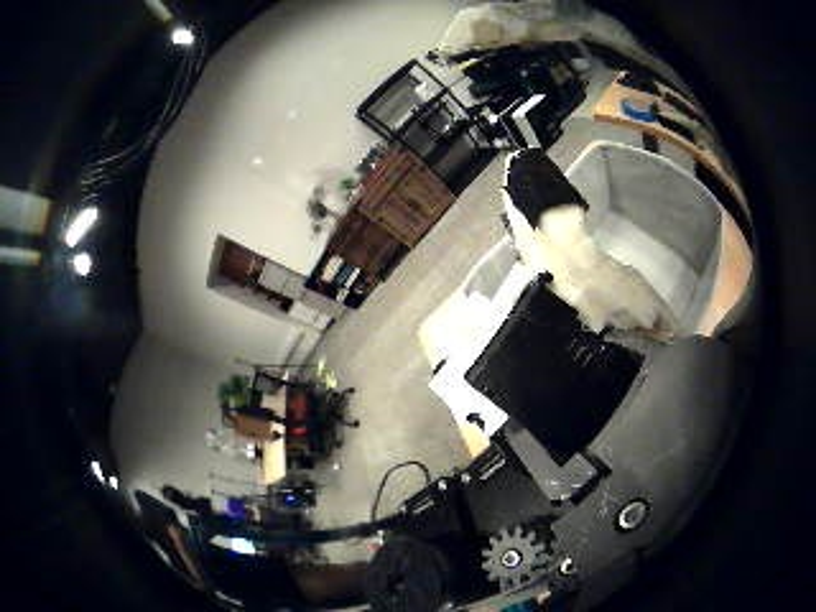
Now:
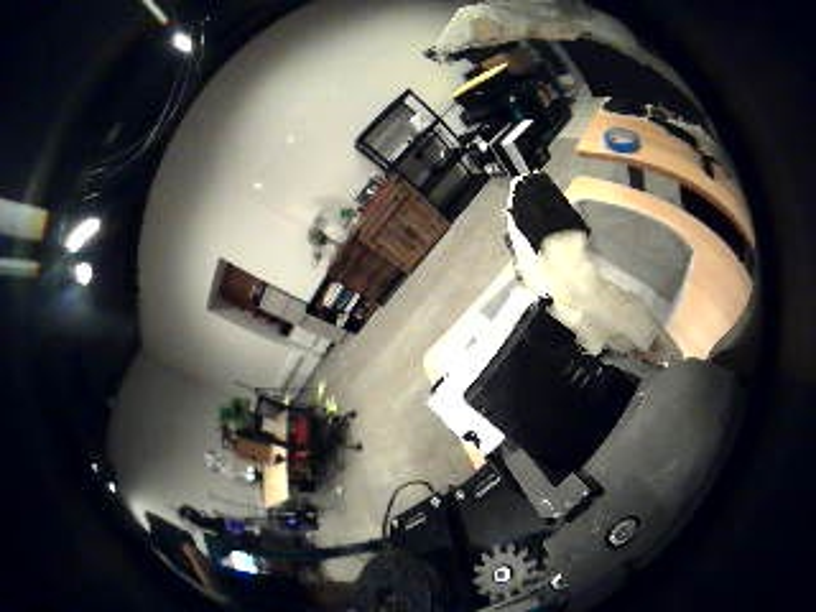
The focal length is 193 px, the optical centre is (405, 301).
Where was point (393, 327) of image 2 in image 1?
[394, 303]
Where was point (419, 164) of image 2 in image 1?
[424, 134]
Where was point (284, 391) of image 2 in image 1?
[284, 368]
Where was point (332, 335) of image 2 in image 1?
[333, 310]
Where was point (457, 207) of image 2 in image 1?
[463, 181]
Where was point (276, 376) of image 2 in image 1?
[276, 353]
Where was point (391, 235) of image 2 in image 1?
[393, 208]
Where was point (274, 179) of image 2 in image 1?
[273, 153]
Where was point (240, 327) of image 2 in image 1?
[240, 304]
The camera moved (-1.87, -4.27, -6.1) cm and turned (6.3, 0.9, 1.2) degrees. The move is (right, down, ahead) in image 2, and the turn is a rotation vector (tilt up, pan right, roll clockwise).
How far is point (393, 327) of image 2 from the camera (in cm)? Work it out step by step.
Match in image 1: (394, 303)
Lens distortion: small
With the camera's turn undone = (394, 303) rotated by (-6.3, -0.9, -1.2) degrees = (391, 325)
Parallax in x = 391 - 393 = -2 px, too small to triangulate
Depth ≈ 216.8 cm
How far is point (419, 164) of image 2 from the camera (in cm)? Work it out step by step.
Match in image 1: (424, 134)
Lens distortion: too large to triangulate
Depth ≈ 201.5 cm
